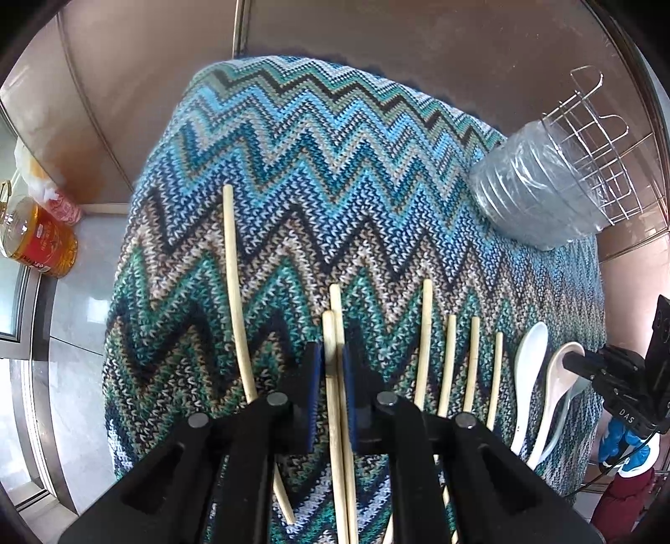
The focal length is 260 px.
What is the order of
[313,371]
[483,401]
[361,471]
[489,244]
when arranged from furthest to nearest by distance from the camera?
[489,244] > [483,401] > [361,471] > [313,371]

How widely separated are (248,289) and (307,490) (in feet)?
0.379

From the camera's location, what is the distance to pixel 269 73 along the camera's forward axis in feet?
0.551

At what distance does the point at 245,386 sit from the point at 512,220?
0.724 ft

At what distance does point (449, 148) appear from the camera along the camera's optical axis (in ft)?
0.654

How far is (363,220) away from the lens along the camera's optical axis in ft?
0.496

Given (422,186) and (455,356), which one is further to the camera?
(422,186)

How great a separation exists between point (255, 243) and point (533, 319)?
0.766 feet

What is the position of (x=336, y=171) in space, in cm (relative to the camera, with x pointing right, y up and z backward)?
(0.3, 7.1, -15.6)

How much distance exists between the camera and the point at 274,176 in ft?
0.469

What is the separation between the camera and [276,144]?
14.9 cm

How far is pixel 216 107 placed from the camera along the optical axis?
0.463ft

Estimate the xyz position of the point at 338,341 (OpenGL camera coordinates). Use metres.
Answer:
(0.003, -0.030, -0.128)

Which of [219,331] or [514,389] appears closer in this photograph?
[219,331]

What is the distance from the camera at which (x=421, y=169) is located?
0.179m

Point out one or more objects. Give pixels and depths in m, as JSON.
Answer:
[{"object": "zigzag knitted cloth", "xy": [335, 166], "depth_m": 0.156}, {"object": "loose chopstick", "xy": [236, 302], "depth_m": 0.117}]

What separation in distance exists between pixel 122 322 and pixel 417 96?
1.037ft

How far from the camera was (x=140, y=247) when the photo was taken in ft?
0.344
